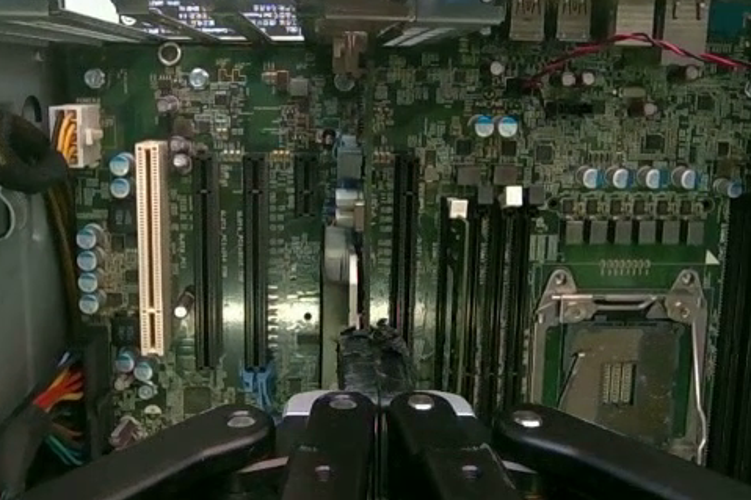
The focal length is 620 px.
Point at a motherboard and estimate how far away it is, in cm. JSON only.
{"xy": [468, 199], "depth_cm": 24.9}
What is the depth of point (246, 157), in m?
0.251
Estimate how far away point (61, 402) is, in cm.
22.9
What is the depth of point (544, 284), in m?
0.262
